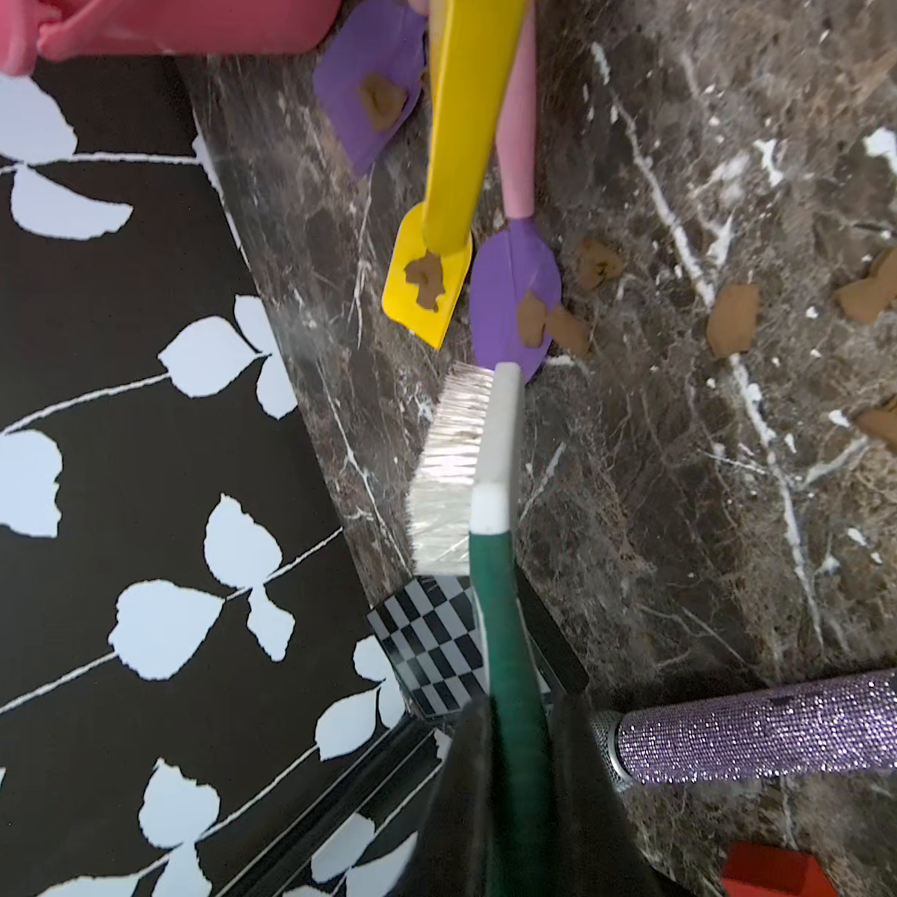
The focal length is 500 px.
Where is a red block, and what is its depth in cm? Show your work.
Location: (765, 870)
Endpoints: (723, 869), (821, 869)
Span in pixels = 821 - 723 = 98 px
Real span ≈ 5.9 cm
Distance = focal length * real span / span in pixels = 500 * 5.9 / 98 = 30.1 cm
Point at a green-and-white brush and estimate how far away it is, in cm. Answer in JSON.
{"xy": [466, 478], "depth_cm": 13.1}
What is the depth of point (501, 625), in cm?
10.0
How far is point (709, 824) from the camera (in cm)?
36.5
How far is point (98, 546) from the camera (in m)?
0.487
